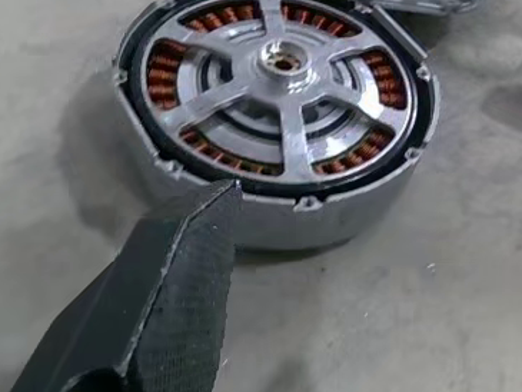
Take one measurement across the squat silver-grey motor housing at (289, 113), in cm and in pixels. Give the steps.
Physical size ~ 8.3 cm
Endpoints: (135, 22), (404, 182)
Apparent size = sqrt((404 - 135)**2 + (182 - 22)**2) = 313 px
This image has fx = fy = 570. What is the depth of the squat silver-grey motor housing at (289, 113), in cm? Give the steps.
Depth = focal length * physical size / apparent size = 570 * 8.3 / 313 = 15.1 cm
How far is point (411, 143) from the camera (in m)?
0.143
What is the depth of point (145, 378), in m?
0.060
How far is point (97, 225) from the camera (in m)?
0.139
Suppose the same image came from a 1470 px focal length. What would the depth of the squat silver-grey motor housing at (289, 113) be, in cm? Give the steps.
Depth = focal length * physical size / apparent size = 1470 * 8.3 / 313 = 39.0 cm
